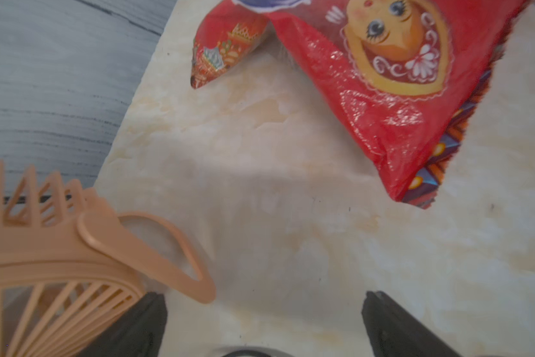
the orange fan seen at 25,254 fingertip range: 83 mm
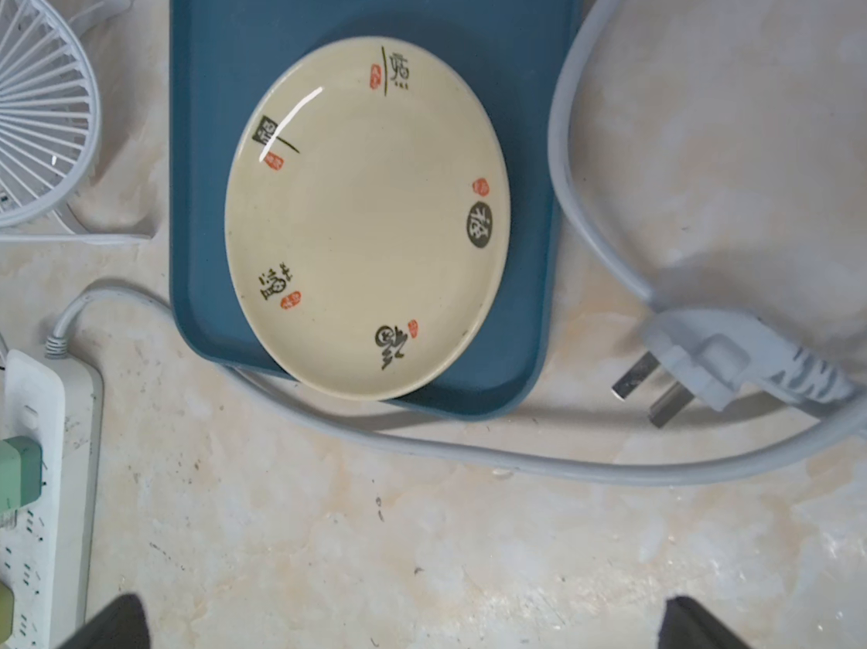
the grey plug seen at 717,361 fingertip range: 120 mm
